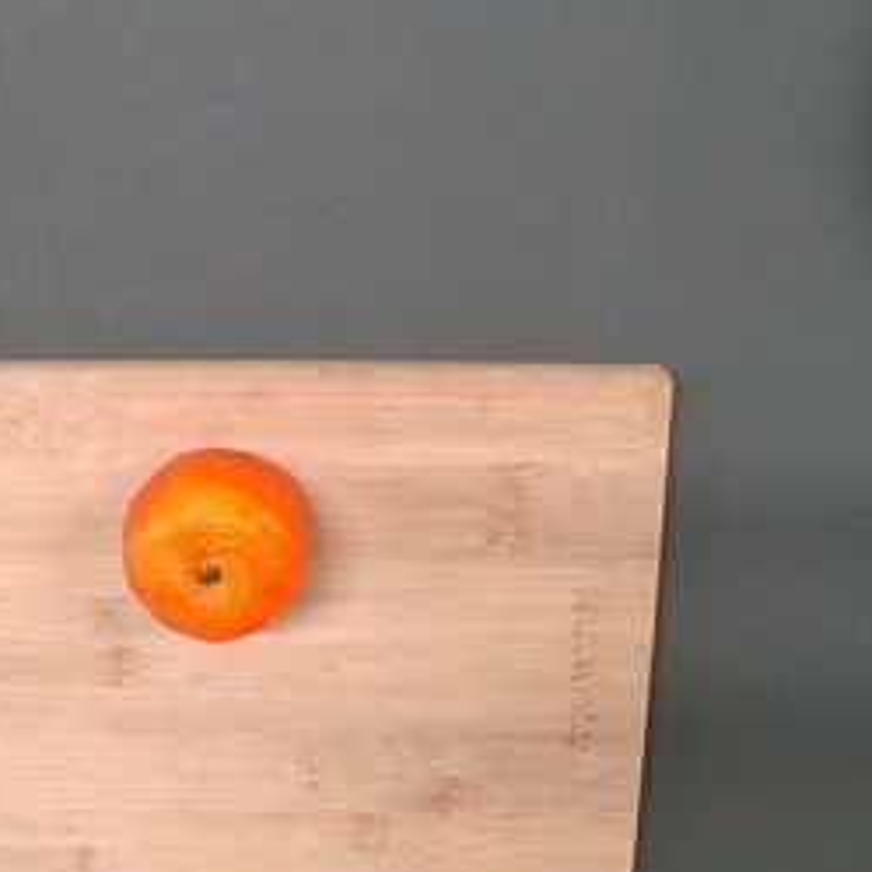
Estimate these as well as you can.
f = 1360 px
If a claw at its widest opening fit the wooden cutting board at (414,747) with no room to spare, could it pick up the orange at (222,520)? yes
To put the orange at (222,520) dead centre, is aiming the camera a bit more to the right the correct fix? no
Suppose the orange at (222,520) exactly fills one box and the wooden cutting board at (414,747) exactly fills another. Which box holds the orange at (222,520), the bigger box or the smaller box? the smaller box
